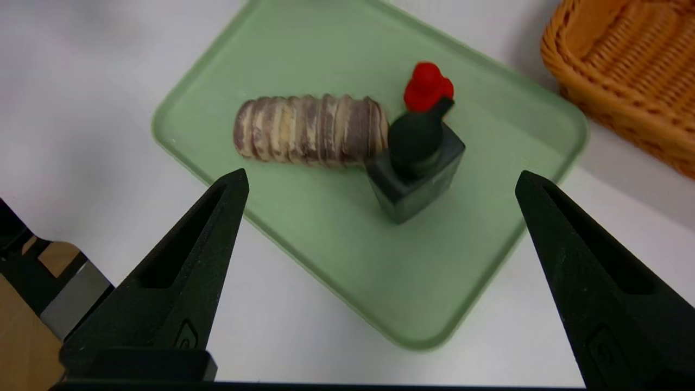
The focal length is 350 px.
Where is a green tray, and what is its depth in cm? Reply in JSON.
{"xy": [409, 272], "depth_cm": 31.8}
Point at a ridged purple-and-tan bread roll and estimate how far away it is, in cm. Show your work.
Location: (327, 131)
Edge pixels: (308, 163), (312, 96)
Apparent size = sqrt((312 - 308)**2 + (163 - 96)**2) = 67 px
Real size ~ 6.3 cm
Depth = focal length * real size / apparent size = 350 * 6.3 / 67 = 32.9 cm
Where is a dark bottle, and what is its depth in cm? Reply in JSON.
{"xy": [411, 171], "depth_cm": 22.0}
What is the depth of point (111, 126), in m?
0.41
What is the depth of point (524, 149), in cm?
32.6
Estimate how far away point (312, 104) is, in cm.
32.6
